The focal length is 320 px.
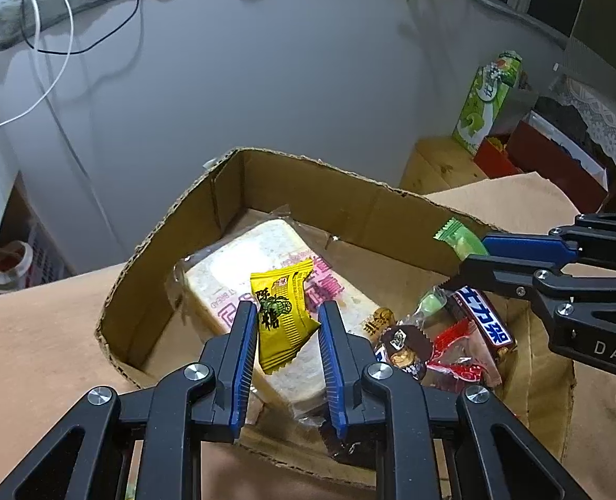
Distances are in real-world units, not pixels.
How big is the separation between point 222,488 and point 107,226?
679 mm

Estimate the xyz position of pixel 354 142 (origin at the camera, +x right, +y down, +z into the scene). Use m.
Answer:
(0.114, -0.257, 0.742)

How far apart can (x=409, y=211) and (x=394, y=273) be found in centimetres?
5.2

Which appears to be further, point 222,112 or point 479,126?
point 479,126

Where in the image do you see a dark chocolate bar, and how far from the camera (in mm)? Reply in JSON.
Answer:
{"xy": [485, 317], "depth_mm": 197}

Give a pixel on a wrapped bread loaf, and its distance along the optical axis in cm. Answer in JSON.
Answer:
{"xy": [236, 262], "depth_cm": 18.2}

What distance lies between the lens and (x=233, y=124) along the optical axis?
0.58 m

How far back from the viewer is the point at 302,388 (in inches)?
5.78

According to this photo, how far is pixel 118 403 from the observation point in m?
0.06

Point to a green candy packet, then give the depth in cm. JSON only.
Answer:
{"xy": [459, 239], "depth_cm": 16.6}

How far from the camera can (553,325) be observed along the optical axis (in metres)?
0.09

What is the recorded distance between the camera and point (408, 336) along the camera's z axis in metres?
0.15

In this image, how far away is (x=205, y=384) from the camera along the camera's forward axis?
0.243ft

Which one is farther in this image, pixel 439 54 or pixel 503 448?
pixel 439 54

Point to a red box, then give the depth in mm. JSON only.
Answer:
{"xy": [551, 157], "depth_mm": 611}

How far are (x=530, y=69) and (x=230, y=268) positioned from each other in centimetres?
112.7

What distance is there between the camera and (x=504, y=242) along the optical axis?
0.523 feet

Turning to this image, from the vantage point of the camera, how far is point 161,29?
1.259 ft

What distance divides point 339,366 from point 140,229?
0.73m

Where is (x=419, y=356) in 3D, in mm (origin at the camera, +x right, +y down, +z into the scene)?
(51, 50, 137)

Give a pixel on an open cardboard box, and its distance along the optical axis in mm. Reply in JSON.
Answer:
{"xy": [168, 236], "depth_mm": 173}

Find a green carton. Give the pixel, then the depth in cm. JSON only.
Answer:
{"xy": [488, 105], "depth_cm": 70.4}

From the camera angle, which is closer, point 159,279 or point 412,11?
point 159,279
